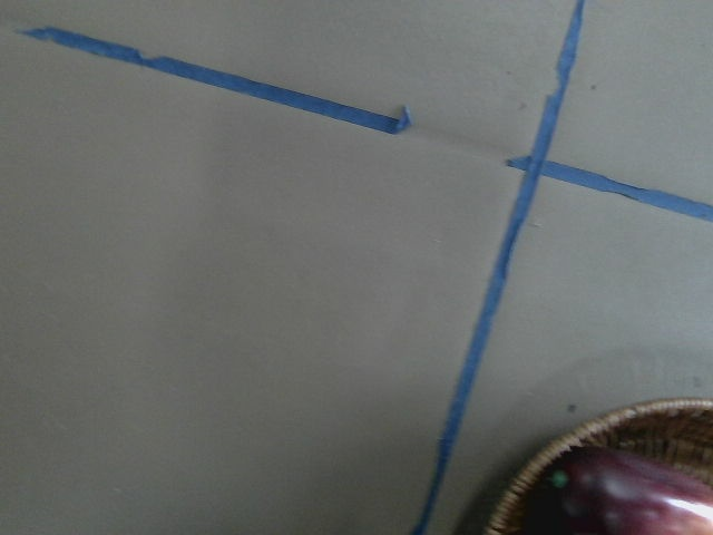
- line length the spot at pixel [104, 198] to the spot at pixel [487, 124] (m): 0.259
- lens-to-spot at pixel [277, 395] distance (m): 0.347
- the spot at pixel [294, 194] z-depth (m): 0.341
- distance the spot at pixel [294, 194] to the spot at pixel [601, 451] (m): 0.243
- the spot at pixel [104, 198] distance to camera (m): 0.345
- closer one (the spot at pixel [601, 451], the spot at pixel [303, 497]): spot at pixel [601, 451]
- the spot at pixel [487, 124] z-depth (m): 0.334
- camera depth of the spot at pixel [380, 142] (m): 0.337
